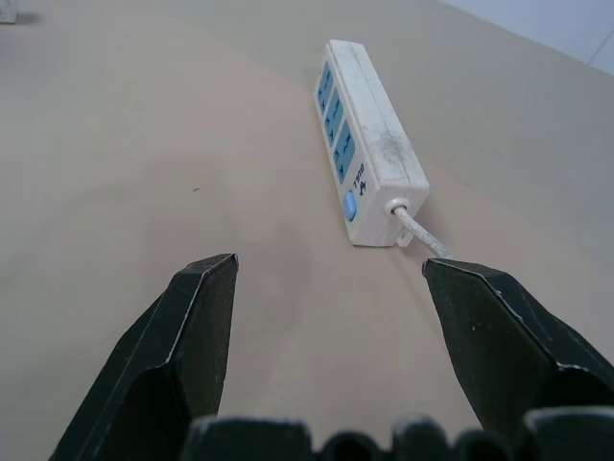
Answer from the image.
Checking: how far is point 390,122 from my camera right now?
Options: 57.4 cm | 37.2 cm | 24.2 cm | 15.7 cm
24.2 cm
What distance separates point 433,272 from point 383,154?
Options: 7.3 cm | 13.1 cm
13.1 cm
Which is farther out, point 433,272 or point 531,334?
Options: point 433,272 | point 531,334
point 433,272
Say how far point 186,407 is from point 531,334.
Options: 5.9 cm | 2.8 cm
5.9 cm
Order point 383,154 and point 186,407 by distance to the camera: which is closest?
Options: point 186,407 | point 383,154
point 186,407
Estimate the camera's range to point 366,293.
Options: 43.4 cm | 22.3 cm
22.3 cm
How far is point 391,269 from where the picture was taken?
Options: 8.8 cm | 23.8 cm | 39.1 cm | 14.5 cm
23.8 cm
